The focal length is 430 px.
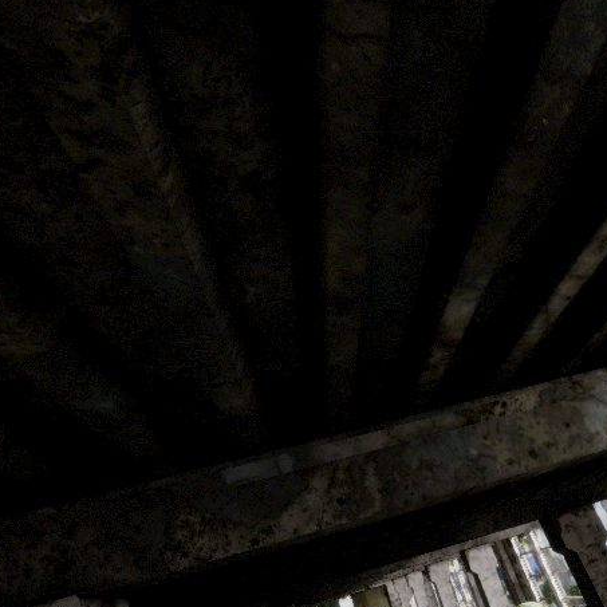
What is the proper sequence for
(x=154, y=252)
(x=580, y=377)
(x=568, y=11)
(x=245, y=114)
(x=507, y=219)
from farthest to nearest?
(x=580, y=377) > (x=507, y=219) > (x=154, y=252) > (x=245, y=114) > (x=568, y=11)

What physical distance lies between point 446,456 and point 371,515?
50cm

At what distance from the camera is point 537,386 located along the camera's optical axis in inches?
89.7

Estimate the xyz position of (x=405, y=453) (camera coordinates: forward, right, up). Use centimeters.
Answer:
(221, 55, -81)

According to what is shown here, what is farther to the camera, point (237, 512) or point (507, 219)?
point (237, 512)

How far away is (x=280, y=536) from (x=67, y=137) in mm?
1944

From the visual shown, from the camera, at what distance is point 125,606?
7.50 ft

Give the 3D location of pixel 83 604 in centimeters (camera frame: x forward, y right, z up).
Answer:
(192, -98, -136)

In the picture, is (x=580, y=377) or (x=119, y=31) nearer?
(x=119, y=31)

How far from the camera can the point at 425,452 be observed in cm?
221

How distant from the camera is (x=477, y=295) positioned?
5.64 ft

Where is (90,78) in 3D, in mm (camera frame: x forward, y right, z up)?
(833, -382, 403)

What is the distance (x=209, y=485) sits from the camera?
2.14m

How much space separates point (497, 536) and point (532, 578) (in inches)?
223

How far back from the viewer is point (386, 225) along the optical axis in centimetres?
153

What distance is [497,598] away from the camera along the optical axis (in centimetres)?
1122

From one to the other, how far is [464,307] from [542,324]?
613mm

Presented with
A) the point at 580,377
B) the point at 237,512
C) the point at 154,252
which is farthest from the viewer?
the point at 580,377

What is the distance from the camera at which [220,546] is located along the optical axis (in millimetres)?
2082

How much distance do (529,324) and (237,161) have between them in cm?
162

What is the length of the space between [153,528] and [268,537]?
22.2 inches

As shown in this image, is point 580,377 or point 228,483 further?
point 580,377

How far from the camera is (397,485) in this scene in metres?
2.17
